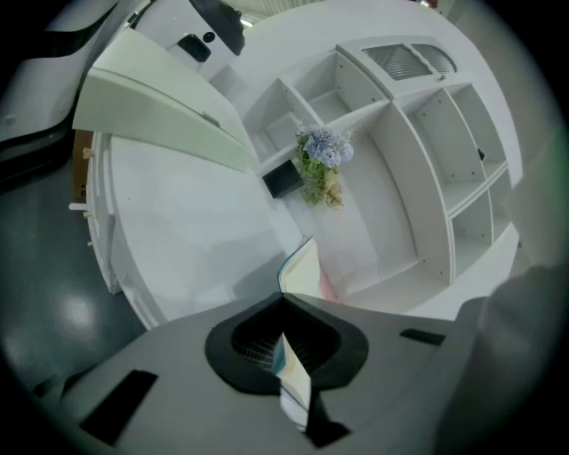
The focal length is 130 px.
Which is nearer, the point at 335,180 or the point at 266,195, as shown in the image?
the point at 266,195

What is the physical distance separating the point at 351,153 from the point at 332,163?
0.055 metres

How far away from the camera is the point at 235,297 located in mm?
143

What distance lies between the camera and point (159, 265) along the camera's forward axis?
0.285 feet

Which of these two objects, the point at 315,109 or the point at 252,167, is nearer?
the point at 252,167

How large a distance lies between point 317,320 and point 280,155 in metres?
0.399

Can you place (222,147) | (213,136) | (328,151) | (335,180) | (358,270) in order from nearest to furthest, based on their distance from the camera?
(213,136)
(222,147)
(328,151)
(335,180)
(358,270)

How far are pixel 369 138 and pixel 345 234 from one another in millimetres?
457

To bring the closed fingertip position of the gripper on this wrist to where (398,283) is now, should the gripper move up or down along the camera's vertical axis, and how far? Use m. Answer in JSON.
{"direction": "down", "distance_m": 0.213}

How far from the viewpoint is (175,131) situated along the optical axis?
122mm

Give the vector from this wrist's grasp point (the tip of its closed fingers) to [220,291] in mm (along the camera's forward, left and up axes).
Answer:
(20, 74, -16)

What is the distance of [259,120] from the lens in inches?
19.10

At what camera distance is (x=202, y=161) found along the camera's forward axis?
7.58 inches

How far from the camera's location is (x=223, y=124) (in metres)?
0.178

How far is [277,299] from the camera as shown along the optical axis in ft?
0.322

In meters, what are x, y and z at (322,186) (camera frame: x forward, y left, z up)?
(0.467, -0.144, 0.149)

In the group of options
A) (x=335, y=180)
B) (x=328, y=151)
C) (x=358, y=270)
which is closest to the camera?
(x=328, y=151)

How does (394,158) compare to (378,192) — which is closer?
(394,158)

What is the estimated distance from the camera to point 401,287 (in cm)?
45.9

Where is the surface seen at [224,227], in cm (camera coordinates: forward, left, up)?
(18.2, 8.2, 0.0)

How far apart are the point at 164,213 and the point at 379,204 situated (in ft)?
2.293

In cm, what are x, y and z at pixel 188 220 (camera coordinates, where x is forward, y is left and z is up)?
(13.3, 10.4, 0.7)

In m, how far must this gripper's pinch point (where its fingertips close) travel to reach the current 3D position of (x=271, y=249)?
0.170

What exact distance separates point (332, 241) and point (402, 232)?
0.349 meters

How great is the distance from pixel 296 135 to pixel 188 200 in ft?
1.027

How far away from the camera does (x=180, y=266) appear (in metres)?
0.104

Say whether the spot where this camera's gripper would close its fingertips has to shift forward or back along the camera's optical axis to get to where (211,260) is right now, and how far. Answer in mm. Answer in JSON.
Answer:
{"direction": "forward", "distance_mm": 28}
